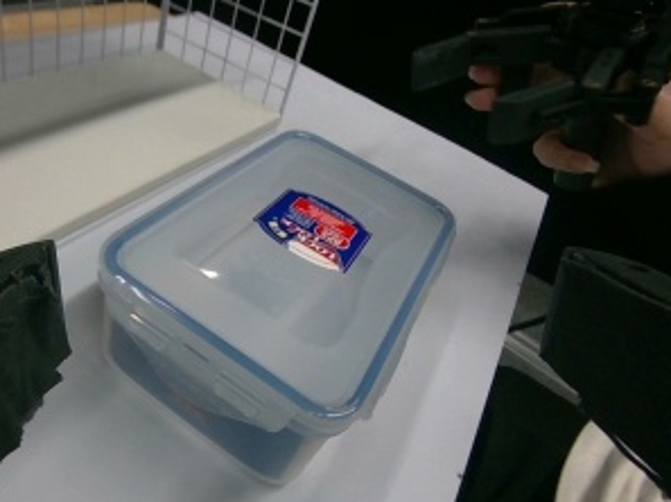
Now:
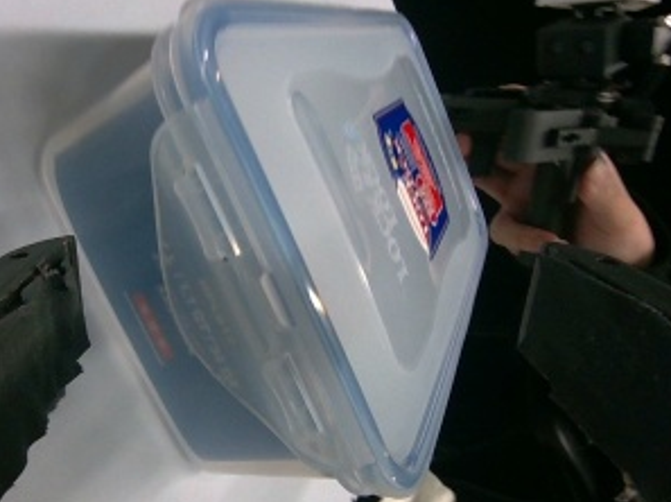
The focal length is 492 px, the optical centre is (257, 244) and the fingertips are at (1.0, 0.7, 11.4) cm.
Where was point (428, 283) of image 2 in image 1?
[340, 289]
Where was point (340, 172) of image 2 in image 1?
[227, 267]
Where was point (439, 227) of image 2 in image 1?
[354, 246]
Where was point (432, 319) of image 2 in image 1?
[355, 307]
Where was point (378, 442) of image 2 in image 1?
[301, 399]
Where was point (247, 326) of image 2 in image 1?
[200, 371]
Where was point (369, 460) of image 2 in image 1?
[300, 411]
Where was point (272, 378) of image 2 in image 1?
[221, 392]
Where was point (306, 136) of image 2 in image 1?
[195, 264]
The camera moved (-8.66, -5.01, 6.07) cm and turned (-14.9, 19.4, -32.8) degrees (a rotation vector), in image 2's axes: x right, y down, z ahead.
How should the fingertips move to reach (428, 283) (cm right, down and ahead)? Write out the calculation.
In image 1: (340, 289)
Lens distortion: small
Without the rotation = (340, 289) rotated by (14.9, -19.4, 32.8) degrees = (178, 157)
Disparity in x = 178 − 428 = -250 px
Pixels from centre = 178 − 257 = -79 px
Depth = (focal length × move right − pixels from centre × move ahead) / disparity = (492 × (-8.66) − (-79) × 6.07) / (-250) = (-4260.72 − (-479.53)) / (-250) = -3781.19 / (-250) = 15.1 cm
Right of the camera = (x − centre x) × depth / focal length = (428 − 257) × 15.1 / 492 = 5.2 cm
Down from the camera = (y − centre y) × depth / focal length = (283 − 244) × 15.1 / 492 = 1.2 cm
Offset = (right, down, depth) − fingertips = (5.2, 1.2, 15.1) − (1.0, 0.7, 11.4) = (4.2, 0.5, 3.7) cm
Between the fingers? no
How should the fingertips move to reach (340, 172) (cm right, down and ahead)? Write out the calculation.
In image 1: (227, 267)
Lens distortion: small
Without the rotation = (227, 267) rotated by (14.9, -19.4, 32.8) degrees = (85, 67)
Disparity in x = 85 − 340 = -255 px
Pixels from centre = 85 − 257 = -172 px
Depth = (focal length × move right − pixels from centre × move ahead) / disparity = (492 × (-8.66) − (-172) × 6.07) / (-255) = (-4260.72 − (-1044.04)) / (-255) = -3216.68 / (-255) = 12.6 cm
Right of the camera = (x − centre x) × depth / focal length = (340 − 257) × 12.6 / 492 = 2.1 cm
Down from the camera = (y − centre y) × depth / focal length = (172 − 244) × 12.6 / 492 = -1.8 cm
Offset = (right, down, depth) − fingertips = (2.1, -1.8, 12.6) − (1.0, 0.7, 11.4) = (1.1, -2.5, 1.2) cm
Between the fingers? no
